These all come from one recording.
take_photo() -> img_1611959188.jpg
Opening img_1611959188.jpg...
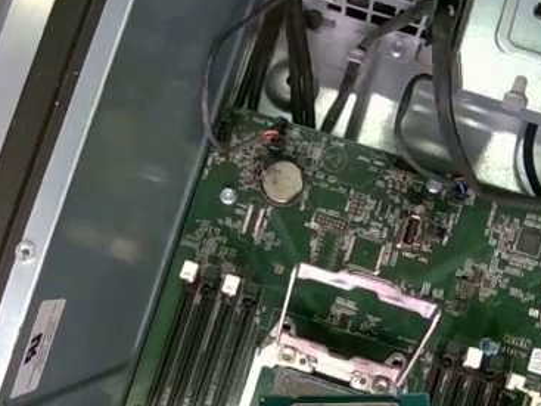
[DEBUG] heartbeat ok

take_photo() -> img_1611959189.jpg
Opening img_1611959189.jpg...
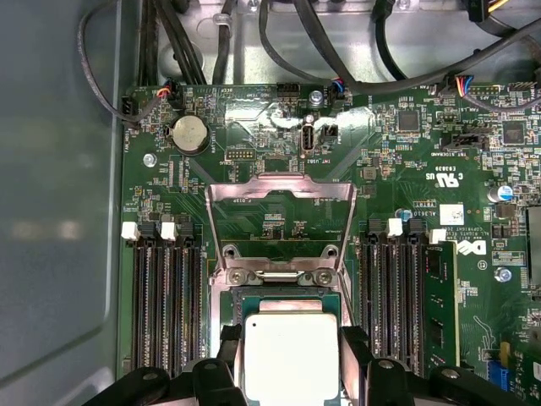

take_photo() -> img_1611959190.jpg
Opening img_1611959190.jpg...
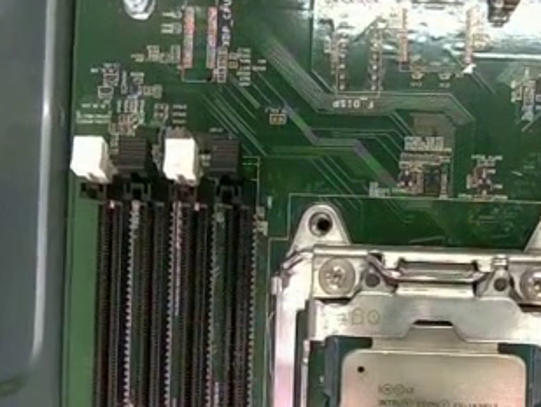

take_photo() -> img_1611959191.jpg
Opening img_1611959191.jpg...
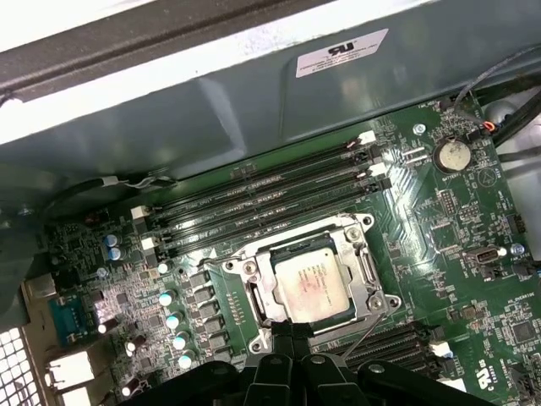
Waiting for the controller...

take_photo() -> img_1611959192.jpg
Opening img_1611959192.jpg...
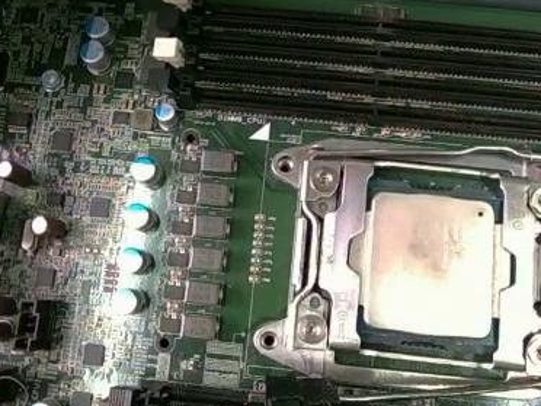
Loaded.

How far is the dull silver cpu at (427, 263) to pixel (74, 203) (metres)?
approx 0.114 m

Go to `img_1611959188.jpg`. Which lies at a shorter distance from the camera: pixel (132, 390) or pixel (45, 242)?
Pixel (45, 242) sits closer.

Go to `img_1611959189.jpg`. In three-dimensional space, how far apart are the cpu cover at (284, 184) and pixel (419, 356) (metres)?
Approximately 0.122 m.

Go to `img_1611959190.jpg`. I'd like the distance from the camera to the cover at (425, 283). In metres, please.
Looks like 0.155 m.

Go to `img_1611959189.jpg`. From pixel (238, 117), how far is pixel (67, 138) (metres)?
Estimated: 0.087 m.

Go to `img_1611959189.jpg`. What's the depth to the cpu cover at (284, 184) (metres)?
Depth: 0.133 m.

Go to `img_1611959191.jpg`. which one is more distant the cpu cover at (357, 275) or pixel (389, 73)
Probably the cpu cover at (357, 275).

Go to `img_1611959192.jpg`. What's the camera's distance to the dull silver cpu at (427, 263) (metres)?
Estimated at 0.176 m.

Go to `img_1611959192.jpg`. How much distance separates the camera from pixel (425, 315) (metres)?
About 0.174 m from the camera.

